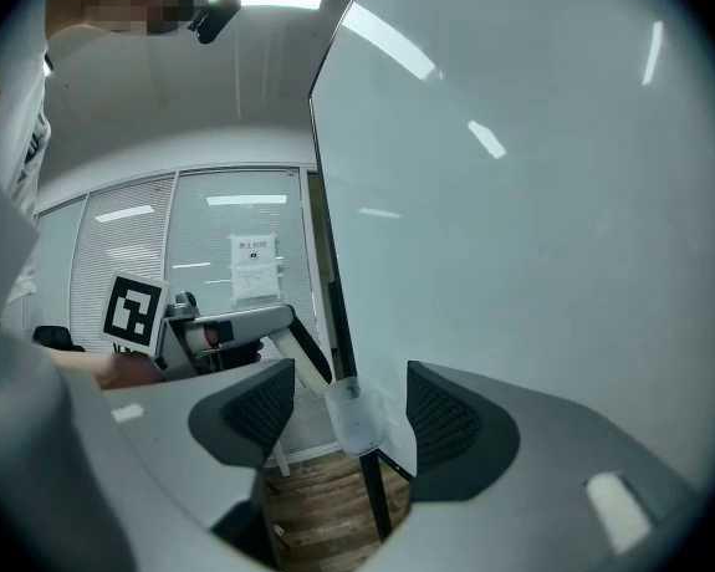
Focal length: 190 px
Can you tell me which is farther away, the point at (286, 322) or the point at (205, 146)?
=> The point at (205, 146)
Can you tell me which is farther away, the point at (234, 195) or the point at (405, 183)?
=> The point at (234, 195)
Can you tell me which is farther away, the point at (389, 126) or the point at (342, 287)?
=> The point at (342, 287)
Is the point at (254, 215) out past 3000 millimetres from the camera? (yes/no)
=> No
